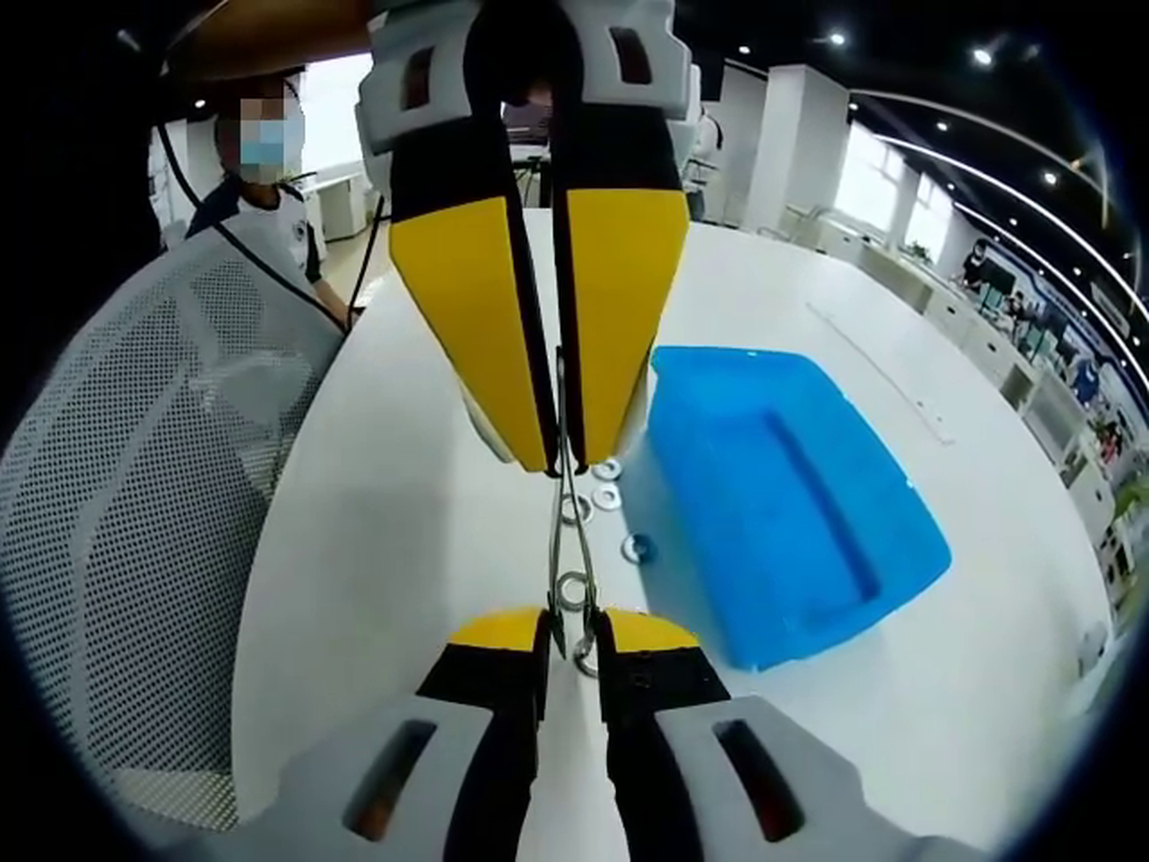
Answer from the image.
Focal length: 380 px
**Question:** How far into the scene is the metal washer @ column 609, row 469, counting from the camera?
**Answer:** ~8.1 in

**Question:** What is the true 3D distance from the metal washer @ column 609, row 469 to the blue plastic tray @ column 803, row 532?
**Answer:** ~4.6 in

